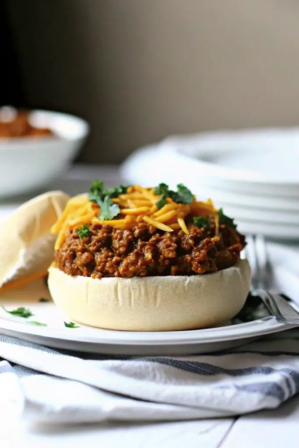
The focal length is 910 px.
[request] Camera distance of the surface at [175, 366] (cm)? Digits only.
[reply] 43.8
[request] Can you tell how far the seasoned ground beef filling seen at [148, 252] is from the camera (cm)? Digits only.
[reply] 46.3
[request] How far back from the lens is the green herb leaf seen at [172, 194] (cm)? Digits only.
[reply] 49.5
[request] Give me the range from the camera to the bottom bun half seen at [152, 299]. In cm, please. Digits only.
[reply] 45.8
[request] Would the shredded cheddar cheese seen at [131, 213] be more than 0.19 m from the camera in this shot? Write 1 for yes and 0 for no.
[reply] 1
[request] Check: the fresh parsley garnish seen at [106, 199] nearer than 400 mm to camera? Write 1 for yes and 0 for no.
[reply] 0
